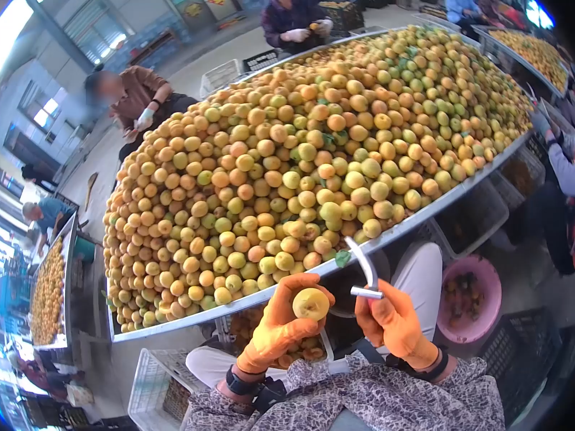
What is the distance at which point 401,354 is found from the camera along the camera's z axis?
195 millimetres

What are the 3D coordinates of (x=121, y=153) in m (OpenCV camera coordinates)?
(-1.045, -0.398, 1.068)

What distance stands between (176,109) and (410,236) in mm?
1502

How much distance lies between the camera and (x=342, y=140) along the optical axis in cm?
53.0

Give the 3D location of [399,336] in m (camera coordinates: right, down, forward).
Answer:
(0.127, 0.134, 0.195)

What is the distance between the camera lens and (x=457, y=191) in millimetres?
438

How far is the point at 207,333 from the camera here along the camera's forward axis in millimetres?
858

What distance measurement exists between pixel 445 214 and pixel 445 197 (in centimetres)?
30.8

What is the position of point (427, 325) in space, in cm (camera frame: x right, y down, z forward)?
(30.9, 23.9, 36.5)

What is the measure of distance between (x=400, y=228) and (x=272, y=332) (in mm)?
367

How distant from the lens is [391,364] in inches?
10.80

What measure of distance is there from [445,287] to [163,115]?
1.795 meters

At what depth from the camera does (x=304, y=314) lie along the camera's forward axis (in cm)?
24.1

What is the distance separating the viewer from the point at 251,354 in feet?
0.846

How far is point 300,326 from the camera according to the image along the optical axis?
0.771ft

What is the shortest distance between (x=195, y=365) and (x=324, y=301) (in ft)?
1.512

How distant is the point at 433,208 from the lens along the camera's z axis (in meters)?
0.449

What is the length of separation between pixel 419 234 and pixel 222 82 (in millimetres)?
1896
